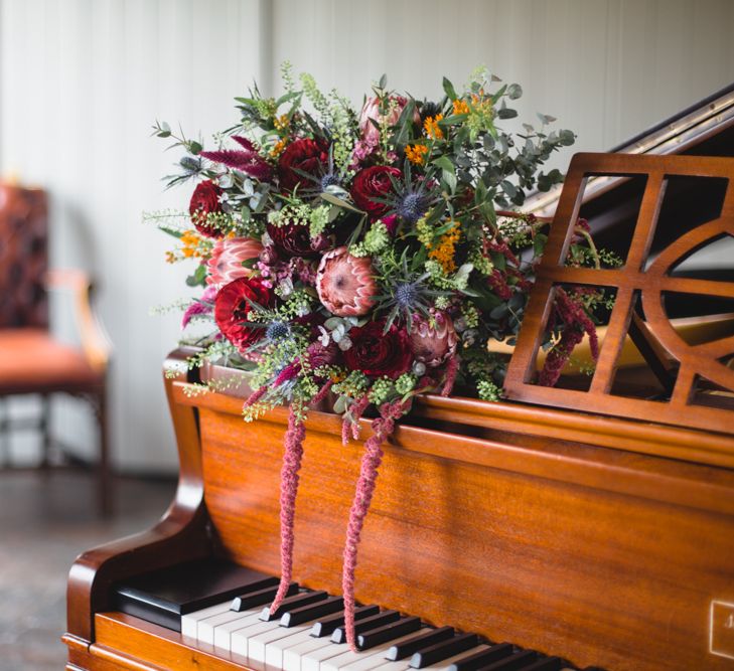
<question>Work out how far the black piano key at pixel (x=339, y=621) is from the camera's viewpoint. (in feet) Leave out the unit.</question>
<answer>5.3</answer>
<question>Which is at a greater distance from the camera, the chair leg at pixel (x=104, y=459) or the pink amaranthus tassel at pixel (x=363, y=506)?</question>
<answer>chair leg</answer>
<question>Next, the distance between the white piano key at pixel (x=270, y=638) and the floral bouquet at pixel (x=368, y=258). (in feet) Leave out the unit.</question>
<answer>1.4</answer>
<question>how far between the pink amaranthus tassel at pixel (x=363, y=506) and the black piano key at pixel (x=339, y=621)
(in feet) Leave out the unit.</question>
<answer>0.5</answer>
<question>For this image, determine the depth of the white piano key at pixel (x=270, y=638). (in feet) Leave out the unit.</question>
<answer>5.2</answer>
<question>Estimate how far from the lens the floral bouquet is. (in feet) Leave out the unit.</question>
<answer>5.1</answer>
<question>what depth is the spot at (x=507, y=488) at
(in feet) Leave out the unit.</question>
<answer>5.0</answer>
